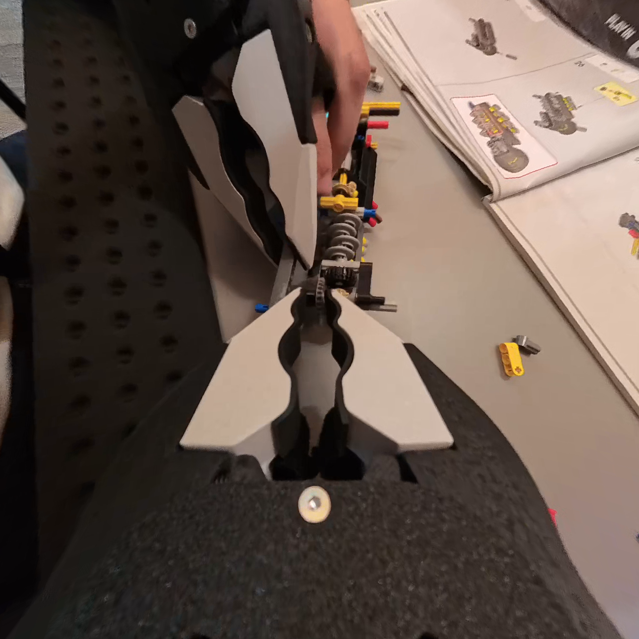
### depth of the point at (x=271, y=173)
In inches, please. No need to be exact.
Close to 5 inches.

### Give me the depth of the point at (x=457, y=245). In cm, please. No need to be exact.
Roughly 22 centimeters.

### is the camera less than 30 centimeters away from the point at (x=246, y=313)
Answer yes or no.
Yes.

